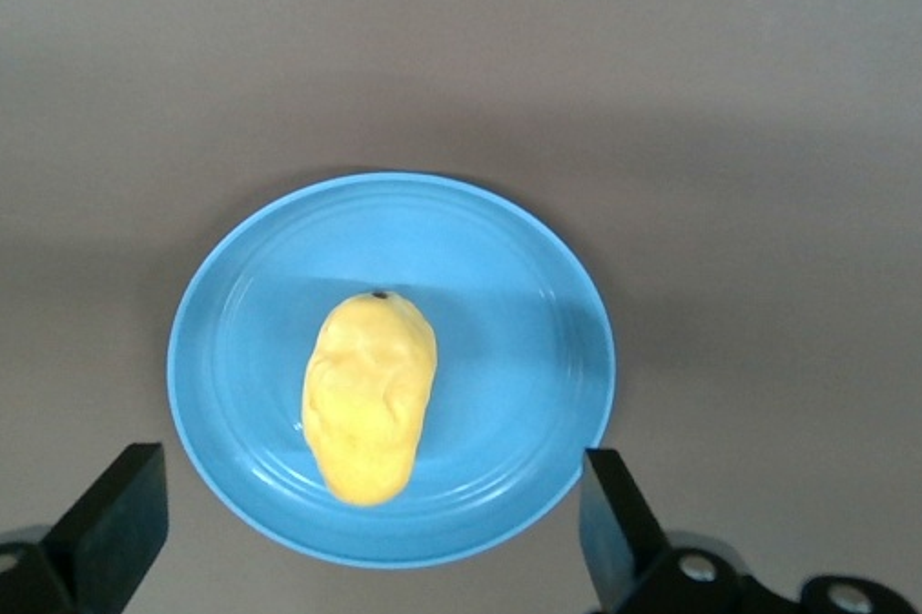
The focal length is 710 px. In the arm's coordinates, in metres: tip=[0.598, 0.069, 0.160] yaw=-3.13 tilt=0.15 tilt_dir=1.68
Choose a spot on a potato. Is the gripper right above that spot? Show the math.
Potato: pixel (368, 396)
Where the gripper would land: (393, 250)
Gap right in the picture ≈ -0.009 m
Gap up in the picture ≈ -0.041 m
Picture right, in the arm's axes = (cos(yaw), sin(yaw)) = (cos(-3.13), sin(-3.13)) = (-1.000, -0.012)
Picture up, in the arm's axes = (-sin(yaw), cos(yaw)) = (0.012, -1.000)
Move = gap right × picture right + gap up × picture up = -0.009 × (-1.000, -0.012) + (-0.041) × (0.012, -1.000) = (0.009, 0.041) m
Target = tip + move = (0.598, 0.069) + (0.009, 0.041) = (0.607, 0.110) m
Length of the move = √(0.009² + 0.041²) = 0.042 m
Lined up (within 0.02 m)? 0.042 ≥ 0.02, so no
